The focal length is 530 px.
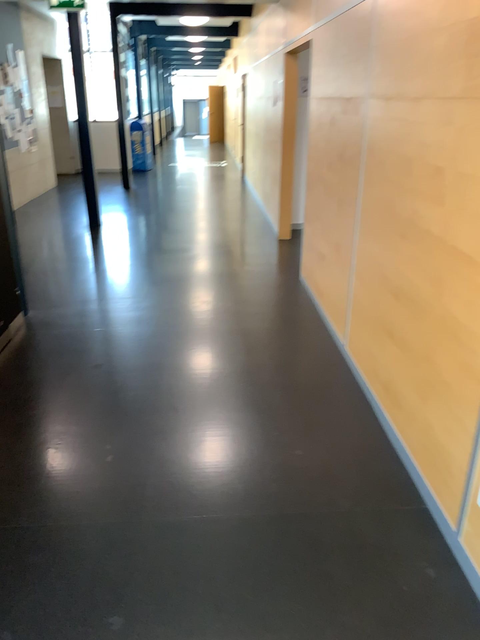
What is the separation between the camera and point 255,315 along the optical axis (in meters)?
4.14

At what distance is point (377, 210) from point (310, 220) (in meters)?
1.55

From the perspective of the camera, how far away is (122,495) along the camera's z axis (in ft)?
7.38

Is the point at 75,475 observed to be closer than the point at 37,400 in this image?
Yes

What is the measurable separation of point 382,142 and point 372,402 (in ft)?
4.43

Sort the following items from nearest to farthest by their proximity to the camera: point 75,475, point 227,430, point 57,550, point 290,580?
point 290,580 < point 57,550 < point 75,475 < point 227,430

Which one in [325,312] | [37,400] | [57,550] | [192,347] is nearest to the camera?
[57,550]

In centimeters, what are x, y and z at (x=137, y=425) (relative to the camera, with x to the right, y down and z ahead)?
(-52, 58, 274)

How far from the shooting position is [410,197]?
228cm

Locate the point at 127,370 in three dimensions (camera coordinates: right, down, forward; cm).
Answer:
(-69, 35, 330)

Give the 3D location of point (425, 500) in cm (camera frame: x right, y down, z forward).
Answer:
(76, 77, 218)

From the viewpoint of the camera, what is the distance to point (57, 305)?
14.2 feet

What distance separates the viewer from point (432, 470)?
2117mm

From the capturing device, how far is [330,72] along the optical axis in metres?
3.63

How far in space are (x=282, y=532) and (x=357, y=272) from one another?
5.22 ft

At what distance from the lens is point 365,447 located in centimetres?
257

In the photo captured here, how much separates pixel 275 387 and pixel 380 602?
4.81 ft

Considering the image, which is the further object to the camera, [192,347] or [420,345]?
[192,347]

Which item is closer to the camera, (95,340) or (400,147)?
(400,147)

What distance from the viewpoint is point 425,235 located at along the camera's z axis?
213 cm

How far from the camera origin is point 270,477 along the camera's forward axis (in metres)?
2.36

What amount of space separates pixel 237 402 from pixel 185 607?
4.30 ft

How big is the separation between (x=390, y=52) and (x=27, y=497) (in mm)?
2538
